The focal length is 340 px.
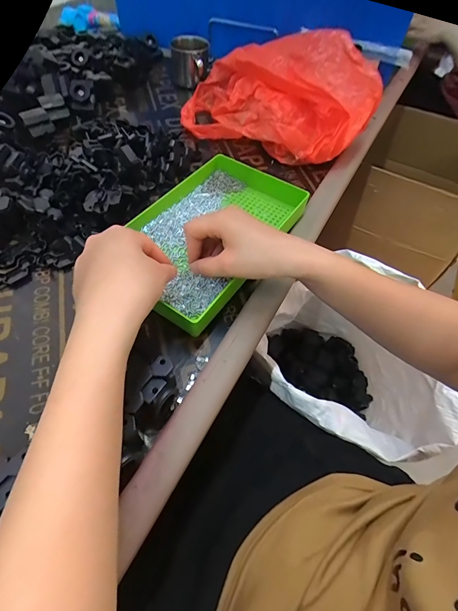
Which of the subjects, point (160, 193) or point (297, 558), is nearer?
point (297, 558)

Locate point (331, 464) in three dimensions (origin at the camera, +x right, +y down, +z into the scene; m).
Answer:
(0.126, 0.194, 0.410)

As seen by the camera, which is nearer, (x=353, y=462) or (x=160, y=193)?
(x=353, y=462)

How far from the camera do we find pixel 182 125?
56.0 centimetres

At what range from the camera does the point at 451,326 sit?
0.33 m

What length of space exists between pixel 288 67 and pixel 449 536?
58.2 cm

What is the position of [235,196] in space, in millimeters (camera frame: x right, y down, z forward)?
(8, -150, 465)

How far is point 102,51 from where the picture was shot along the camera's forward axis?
2.119 ft

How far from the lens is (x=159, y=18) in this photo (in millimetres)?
704

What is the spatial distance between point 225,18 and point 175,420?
721mm

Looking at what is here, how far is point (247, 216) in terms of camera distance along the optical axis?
0.33 meters

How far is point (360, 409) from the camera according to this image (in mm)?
825

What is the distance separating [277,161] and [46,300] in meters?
0.39

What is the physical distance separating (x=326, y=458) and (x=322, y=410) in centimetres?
8.4

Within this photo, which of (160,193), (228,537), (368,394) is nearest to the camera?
(228,537)

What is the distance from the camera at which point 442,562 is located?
19.8cm

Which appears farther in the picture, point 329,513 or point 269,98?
point 269,98

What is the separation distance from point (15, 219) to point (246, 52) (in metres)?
0.42

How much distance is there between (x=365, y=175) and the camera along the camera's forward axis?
2.297 ft

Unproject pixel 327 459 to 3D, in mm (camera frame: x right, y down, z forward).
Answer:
(123, 192, 419)

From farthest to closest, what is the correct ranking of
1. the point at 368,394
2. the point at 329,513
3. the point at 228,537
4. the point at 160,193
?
the point at 368,394
the point at 160,193
the point at 228,537
the point at 329,513

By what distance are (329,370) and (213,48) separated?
78.9cm

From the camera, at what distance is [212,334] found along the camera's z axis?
14.10 inches
